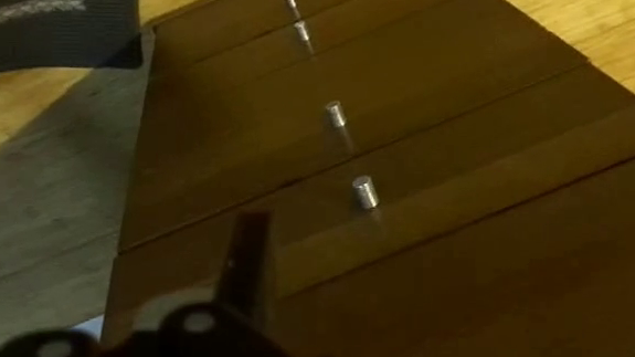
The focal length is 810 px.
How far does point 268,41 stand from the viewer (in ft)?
2.785

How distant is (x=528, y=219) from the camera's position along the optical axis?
1.388ft

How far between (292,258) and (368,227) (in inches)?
1.89

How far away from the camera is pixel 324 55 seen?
74.6 centimetres

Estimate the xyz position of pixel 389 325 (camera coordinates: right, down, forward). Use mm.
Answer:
(35, 71, 393)

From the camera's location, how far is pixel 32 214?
48.56 inches

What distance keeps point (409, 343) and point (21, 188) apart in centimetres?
96.3

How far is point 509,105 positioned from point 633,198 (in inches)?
5.79

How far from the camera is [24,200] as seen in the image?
1221 millimetres

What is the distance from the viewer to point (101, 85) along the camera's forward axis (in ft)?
3.780

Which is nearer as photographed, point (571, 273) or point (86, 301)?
point (571, 273)

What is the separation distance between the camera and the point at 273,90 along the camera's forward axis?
2.370ft

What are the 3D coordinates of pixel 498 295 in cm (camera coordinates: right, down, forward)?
(8.5, 5.5, 38.1)

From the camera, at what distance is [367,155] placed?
54.9 centimetres

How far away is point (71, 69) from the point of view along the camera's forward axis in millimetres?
1137

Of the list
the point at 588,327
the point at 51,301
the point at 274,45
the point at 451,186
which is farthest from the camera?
the point at 51,301

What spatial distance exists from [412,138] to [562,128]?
0.104m

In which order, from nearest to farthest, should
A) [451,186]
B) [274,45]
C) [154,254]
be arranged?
[451,186] < [154,254] < [274,45]

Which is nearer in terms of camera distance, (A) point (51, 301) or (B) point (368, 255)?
(B) point (368, 255)

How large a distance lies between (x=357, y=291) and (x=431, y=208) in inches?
2.90

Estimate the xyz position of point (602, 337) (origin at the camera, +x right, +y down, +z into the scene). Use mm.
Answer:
(118, 66, 335)

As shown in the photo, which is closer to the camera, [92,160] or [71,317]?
[92,160]

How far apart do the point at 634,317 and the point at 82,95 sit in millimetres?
957
